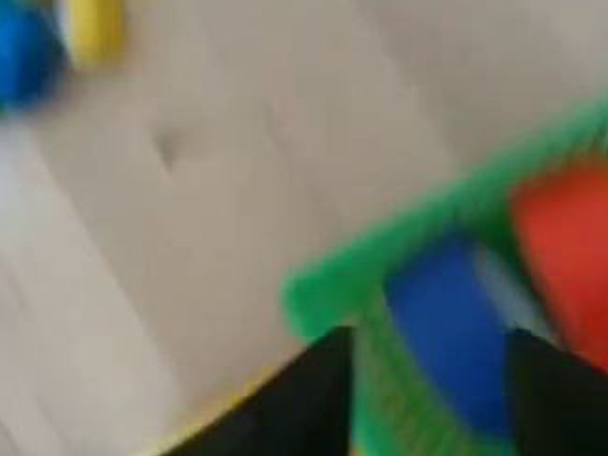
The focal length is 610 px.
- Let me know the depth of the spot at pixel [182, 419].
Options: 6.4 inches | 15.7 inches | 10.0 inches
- 10.0 inches
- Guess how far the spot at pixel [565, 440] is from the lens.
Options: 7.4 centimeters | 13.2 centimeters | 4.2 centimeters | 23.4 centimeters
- 7.4 centimeters
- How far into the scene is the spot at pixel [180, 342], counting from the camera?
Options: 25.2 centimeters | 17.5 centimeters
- 25.2 centimeters
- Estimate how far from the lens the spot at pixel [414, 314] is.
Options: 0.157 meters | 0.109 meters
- 0.157 meters
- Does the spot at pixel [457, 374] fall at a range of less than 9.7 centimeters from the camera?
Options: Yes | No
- No
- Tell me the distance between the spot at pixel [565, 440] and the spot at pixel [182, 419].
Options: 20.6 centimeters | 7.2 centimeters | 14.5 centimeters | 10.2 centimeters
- 20.6 centimeters
